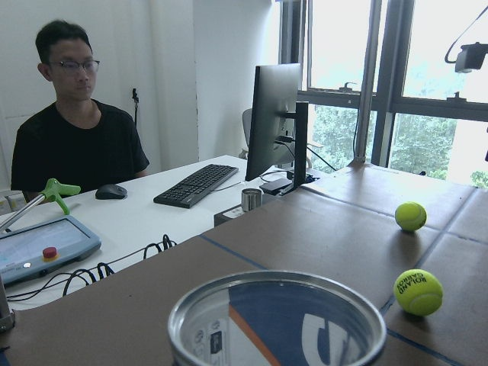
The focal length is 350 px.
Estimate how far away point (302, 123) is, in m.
1.168
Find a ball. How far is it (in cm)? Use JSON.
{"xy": [417, 290], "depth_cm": 52.3}
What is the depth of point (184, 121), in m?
2.490
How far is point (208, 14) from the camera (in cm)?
229.5
